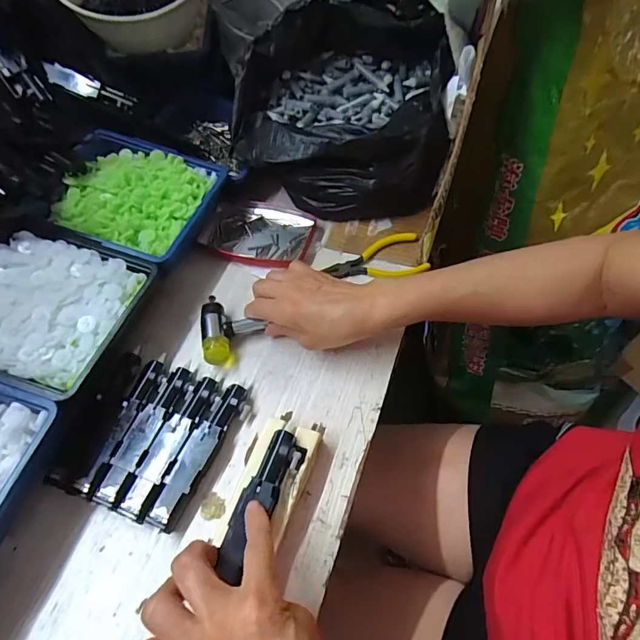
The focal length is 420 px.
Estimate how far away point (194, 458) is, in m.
0.330
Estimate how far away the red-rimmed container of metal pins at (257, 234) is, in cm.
47.4
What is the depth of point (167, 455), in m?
0.335
